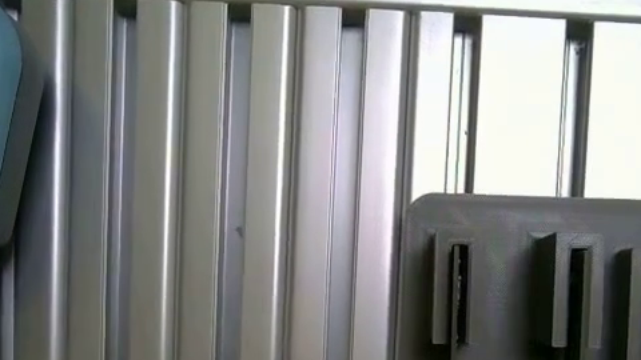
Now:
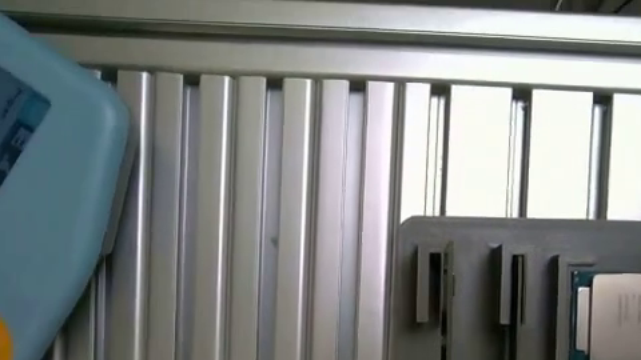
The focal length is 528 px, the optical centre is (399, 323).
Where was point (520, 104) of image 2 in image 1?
[573, 45]
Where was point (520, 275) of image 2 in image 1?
[584, 277]
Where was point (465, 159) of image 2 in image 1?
[500, 116]
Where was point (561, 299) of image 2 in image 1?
[634, 311]
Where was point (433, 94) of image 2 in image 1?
[457, 28]
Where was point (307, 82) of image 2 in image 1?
[285, 9]
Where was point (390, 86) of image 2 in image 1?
[399, 15]
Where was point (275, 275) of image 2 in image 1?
[241, 273]
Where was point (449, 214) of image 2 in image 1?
[478, 191]
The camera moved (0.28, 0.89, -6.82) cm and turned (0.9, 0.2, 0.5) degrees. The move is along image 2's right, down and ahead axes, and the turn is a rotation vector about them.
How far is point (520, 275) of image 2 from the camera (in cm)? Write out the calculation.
Same point in image 1: (584, 277)
Lens distortion: small
With the camera's turn undone = (584, 277) rotated by (-0.9, -0.2, -0.5) degrees = (581, 284)
Parallax in x = 581 − 520 = 61 px
Pixels from centre = 581 − 399 = 182 px
Depth = (focal length × move right − pixels from centre × move ahead) ÷ parallax = (528 × 0.28 − 182 × (-6.82)) ÷ 61 = (147.84 − (-1241.24)) ÷ 61 = 1389.08 ÷ 61 = 22.8 cm
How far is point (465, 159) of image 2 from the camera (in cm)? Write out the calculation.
Same point in image 1: (500, 116)
Lens distortion: small
With the camera's turn undone = (500, 116) rotated by (-0.9, -0.2, -0.5) degrees = (496, 125)
Parallax in y = 125 − 159 = -34 px
Pixels from centre = 125 − 323 = -198 px
Depth = (focal length × move down − pixels from centre × move ahead) ÷ parallax = (528 × 0.89 − (-198) × (-6.82)) ÷ (-34) = (469.92 − 1350.36) ÷ (-34) = -880.44 ÷ (-34) = 25.9 cm
